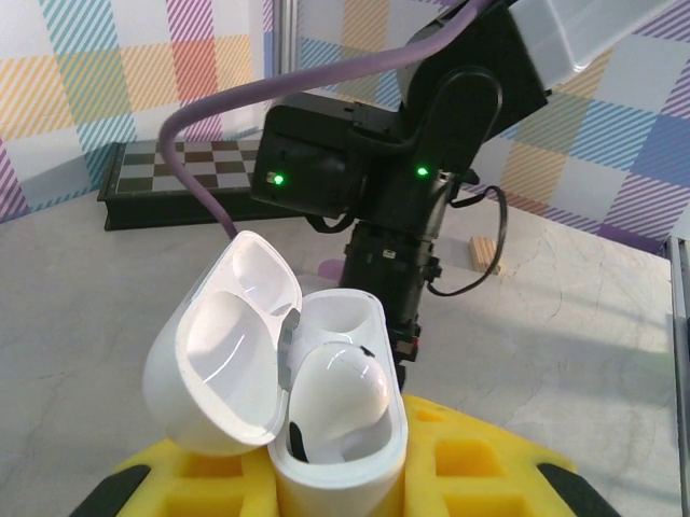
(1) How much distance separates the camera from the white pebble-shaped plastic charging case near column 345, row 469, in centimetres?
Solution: 6.0 cm
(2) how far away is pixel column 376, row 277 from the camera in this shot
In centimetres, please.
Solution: 26.6 cm
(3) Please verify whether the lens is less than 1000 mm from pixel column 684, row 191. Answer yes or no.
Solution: yes
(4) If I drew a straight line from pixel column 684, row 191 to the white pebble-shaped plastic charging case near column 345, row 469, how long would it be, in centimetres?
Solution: 74.9 cm
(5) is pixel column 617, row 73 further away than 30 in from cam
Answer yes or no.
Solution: no
